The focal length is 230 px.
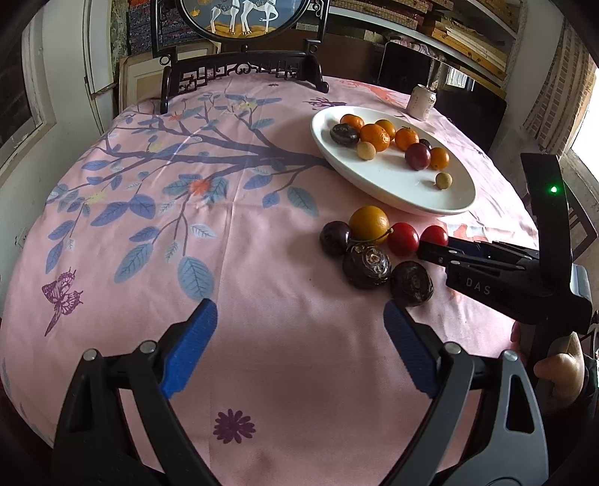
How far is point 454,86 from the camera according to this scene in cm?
166.0

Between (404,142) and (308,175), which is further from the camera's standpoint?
(404,142)

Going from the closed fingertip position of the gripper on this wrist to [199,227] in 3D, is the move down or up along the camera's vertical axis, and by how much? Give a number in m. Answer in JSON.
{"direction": "up", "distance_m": 0.043}

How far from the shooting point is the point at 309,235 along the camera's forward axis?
0.205 m

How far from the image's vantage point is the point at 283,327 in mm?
153

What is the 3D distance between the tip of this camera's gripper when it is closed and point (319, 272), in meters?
0.056

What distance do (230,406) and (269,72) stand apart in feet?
2.007

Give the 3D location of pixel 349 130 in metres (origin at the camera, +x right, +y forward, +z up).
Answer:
(0.068, 0.288, 0.147)

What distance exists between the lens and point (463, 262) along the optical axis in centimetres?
13.8

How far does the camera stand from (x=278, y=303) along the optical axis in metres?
0.163

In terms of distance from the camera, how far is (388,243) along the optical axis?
20.4 cm

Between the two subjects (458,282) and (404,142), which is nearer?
(458,282)

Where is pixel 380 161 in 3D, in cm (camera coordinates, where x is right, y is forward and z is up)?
(11.2, 29.1, 10.4)

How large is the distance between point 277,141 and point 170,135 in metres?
0.175

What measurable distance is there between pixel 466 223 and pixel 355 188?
0.167 metres

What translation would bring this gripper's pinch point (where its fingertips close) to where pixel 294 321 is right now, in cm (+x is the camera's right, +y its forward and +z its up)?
(-0.4, 2.6, -2.6)

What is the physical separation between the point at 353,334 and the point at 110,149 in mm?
424

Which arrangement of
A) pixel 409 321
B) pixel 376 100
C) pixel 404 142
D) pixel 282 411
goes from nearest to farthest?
pixel 409 321 < pixel 282 411 < pixel 404 142 < pixel 376 100

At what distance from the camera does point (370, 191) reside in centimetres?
22.1

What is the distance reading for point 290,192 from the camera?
0.777 ft

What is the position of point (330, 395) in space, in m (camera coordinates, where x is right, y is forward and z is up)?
(0.020, 0.125, -0.105)

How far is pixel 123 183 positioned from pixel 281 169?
20.2 centimetres

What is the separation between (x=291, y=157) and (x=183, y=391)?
0.266m

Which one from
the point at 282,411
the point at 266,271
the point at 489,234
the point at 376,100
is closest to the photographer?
the point at 282,411

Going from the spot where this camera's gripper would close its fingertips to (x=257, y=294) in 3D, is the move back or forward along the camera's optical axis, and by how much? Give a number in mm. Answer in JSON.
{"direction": "forward", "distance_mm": 35}

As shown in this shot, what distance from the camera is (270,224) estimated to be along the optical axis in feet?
0.677

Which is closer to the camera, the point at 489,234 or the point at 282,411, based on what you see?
the point at 282,411
